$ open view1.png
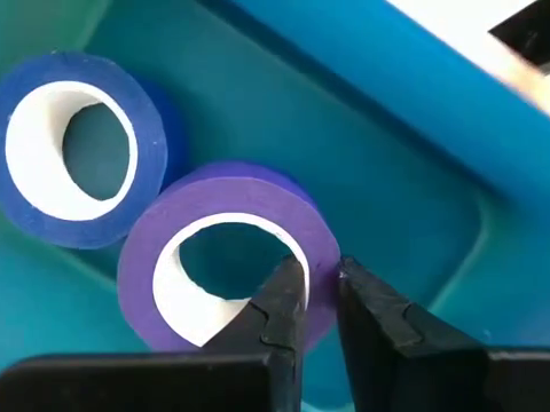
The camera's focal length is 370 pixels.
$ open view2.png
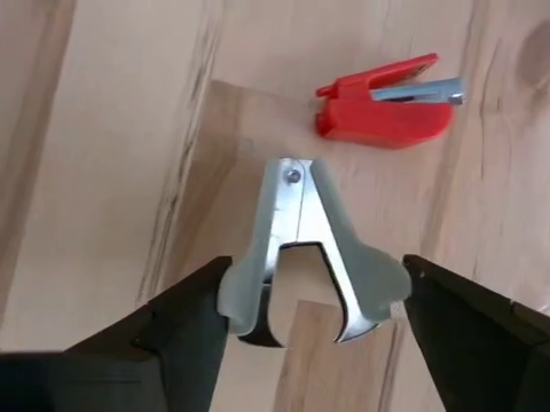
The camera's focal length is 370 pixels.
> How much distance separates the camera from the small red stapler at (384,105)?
About 10.8 cm.
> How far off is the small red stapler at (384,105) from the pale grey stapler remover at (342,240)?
They're about 4.3 cm apart.
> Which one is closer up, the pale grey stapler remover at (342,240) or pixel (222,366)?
The pale grey stapler remover at (342,240) is nearer.
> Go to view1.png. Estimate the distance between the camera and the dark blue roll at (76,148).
Roughly 13.6 cm from the viewpoint.
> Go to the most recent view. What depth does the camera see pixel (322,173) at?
I'd estimate 10.1 cm.
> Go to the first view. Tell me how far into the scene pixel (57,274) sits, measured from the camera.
Approximately 14.2 cm.
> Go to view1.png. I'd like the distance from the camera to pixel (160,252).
It's 9.9 cm away.
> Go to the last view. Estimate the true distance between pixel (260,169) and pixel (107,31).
I get 6.3 cm.
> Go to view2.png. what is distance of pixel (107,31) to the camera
I'd estimate 11.5 cm.
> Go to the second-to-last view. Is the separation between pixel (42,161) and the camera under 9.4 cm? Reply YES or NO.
NO.
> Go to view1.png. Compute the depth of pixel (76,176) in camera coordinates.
Somewhere near 13.8 cm.
